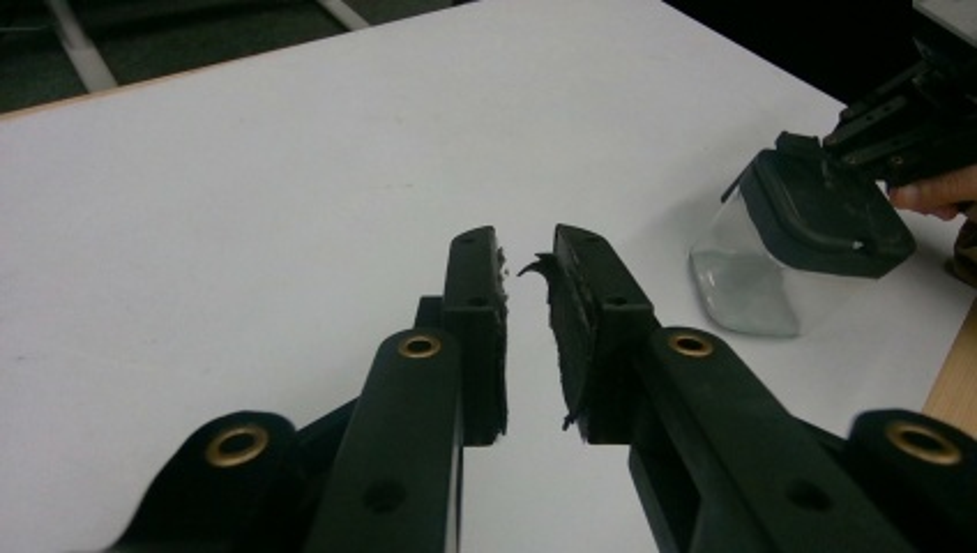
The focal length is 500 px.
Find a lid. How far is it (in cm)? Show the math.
Location: (832, 229)
Edge pixels: (759, 154), (880, 275)
Size in pixels = √((880 − 759)² + (275 − 154)²) = 171 px
True size ≈ 8.6 cm
Distance from the camera = focal length × true size / size in pixels = 500 × 8.6 / 171 = 25.1 cm
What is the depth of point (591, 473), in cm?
24.1
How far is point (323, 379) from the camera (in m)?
0.244
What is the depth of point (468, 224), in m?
0.326
